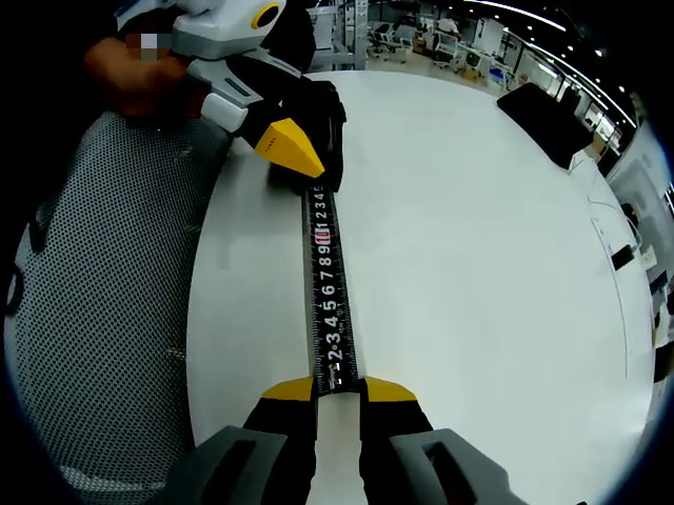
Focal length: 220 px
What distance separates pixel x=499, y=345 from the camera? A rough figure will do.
13 cm
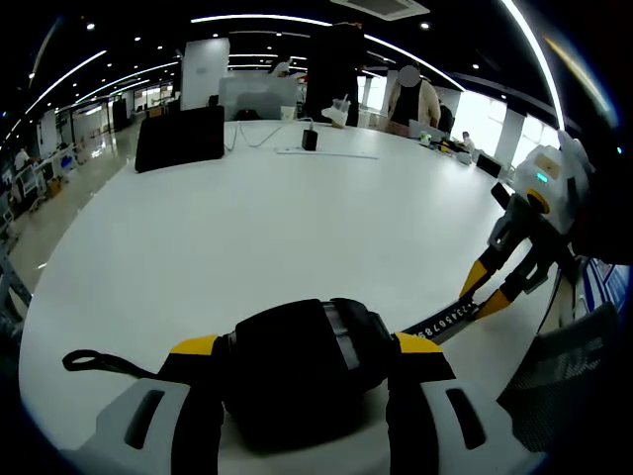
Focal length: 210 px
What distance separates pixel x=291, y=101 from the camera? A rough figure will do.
98 cm
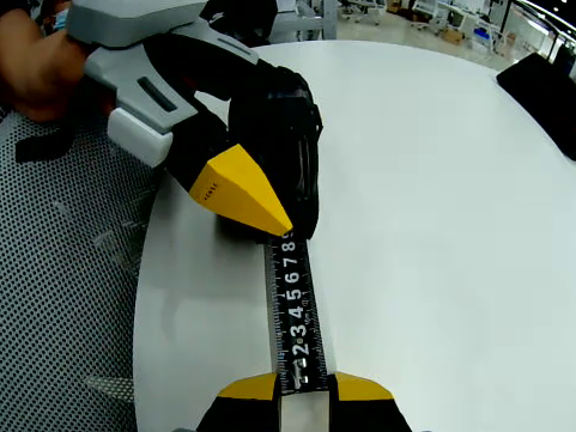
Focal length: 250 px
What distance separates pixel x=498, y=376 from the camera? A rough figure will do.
9 cm
